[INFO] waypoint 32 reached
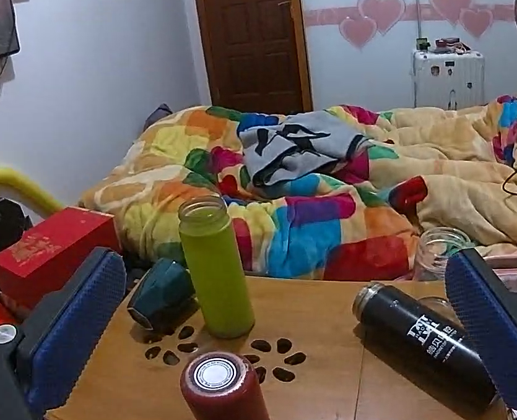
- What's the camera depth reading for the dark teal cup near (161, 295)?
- The camera is 48.9 cm from the dark teal cup near (161, 295).
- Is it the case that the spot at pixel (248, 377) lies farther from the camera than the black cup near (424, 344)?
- No.
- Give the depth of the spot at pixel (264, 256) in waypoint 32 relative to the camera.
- 74.7 cm from the camera.
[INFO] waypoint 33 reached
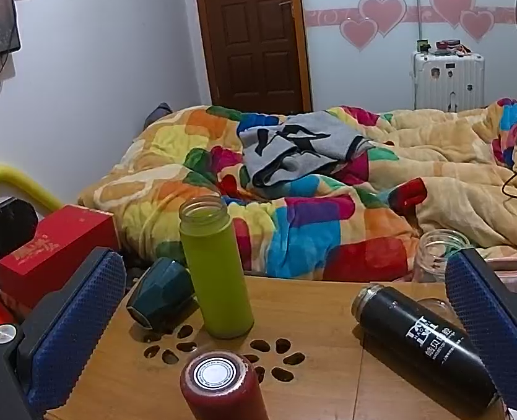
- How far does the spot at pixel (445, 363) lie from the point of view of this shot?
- 33.0 cm or so.
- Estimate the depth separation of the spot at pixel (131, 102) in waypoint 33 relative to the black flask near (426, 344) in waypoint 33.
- 183.4 cm, approximately.
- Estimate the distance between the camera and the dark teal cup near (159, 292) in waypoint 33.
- 49.0 cm, roughly.
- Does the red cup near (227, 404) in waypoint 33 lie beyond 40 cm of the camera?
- No.
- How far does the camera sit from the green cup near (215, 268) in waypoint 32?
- Somewhere near 42.2 cm.
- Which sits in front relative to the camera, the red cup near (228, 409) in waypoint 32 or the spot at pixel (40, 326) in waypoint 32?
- The spot at pixel (40, 326) in waypoint 32 is the nearer one.
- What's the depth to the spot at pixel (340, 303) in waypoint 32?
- Close to 50.7 cm.
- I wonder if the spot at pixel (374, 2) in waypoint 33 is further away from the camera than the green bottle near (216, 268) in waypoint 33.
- Yes.
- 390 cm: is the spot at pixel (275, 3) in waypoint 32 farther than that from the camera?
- No.
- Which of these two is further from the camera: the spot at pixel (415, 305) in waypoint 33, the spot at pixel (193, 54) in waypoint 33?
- That would be the spot at pixel (193, 54) in waypoint 33.
